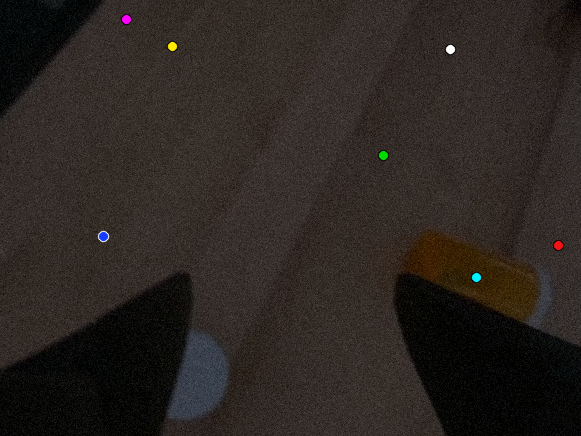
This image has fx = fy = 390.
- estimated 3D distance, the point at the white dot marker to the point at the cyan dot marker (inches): 7.5
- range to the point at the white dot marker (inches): 12.6
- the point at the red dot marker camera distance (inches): 11.4
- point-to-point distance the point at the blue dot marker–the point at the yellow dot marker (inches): 5.5
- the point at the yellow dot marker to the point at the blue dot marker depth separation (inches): 1.8
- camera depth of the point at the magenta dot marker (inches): 10.4
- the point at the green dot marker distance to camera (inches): 11.0
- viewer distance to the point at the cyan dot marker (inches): 9.1
